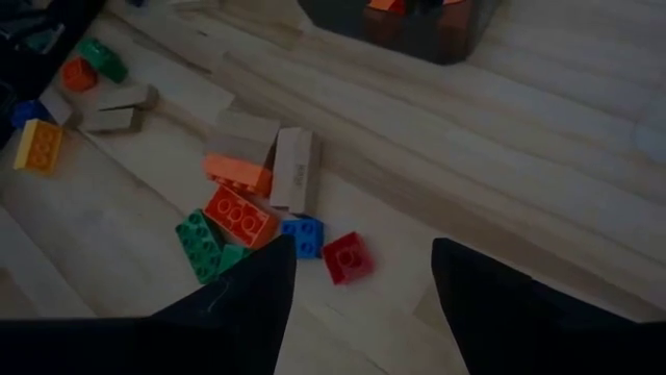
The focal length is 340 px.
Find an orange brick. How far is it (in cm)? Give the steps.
Position in the image: (236, 173)
Opposite edges: (234, 187), (240, 161)
Span in the image = sqrt((240 - 234)**2 + (187 - 161)**2) = 27 px
Actual span ~ 2.5 cm
Distance from the camera = focal length * actual span / span in the image = 340 * 2.5 / 27 = 31.5 cm
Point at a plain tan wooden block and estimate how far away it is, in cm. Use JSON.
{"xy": [119, 120], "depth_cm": 39.4}
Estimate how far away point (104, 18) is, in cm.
48.4
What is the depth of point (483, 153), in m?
0.28
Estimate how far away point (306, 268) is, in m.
0.29
